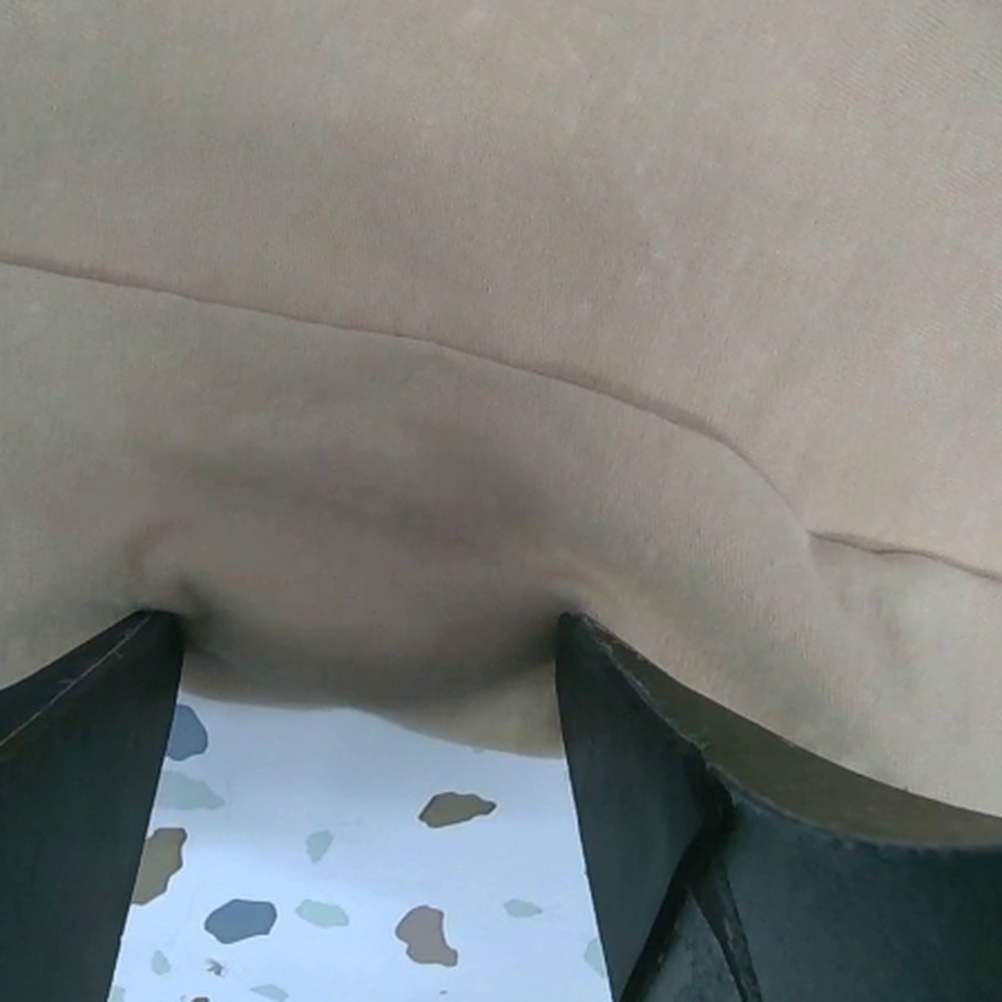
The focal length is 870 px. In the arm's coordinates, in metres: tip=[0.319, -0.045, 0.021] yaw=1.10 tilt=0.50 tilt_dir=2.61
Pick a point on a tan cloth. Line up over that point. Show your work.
Tan cloth: pixel (367, 306)
Where the gripper would land: (366, 618)
Offset right in the image ≈ 0.000 m
Offset up in the image ≈ 0.053 m
Image right, in the arm's axes = (cos(yaw), sin(yaw)) = (cos(1.10), sin(1.10)) = (0.454, 0.891)
Image up, in the arm's axes = (-sin(yaw), cos(yaw)) = (-0.891, 0.454)
Move = offset right · image right + offset up · image up = 0.000 · (0.454, 0.891) + 0.053 · (-0.891, 0.454) = (-0.047, 0.024) m
Goal = tip + move = (0.319, -0.045) + (-0.047, 0.024) = (0.272, -0.021) m
Distance to move = √((-0.047)² + 0.024²) = 0.053 m
Lined up to begin with (within 0.02 m)? 0.053 ≥ 0.02, so no
